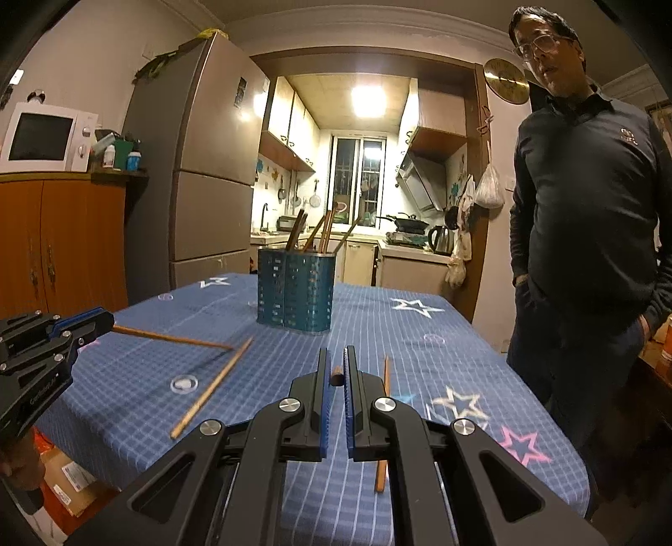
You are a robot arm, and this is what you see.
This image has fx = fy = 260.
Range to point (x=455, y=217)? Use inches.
~55.3 inches.
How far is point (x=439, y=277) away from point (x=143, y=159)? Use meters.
~1.814 meters.
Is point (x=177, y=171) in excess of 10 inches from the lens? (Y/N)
Y.
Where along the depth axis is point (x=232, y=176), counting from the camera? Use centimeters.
~108.7 centimeters.
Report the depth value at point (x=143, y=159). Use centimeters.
~80.7 centimeters.
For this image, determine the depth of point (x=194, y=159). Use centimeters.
~81.7 centimeters.
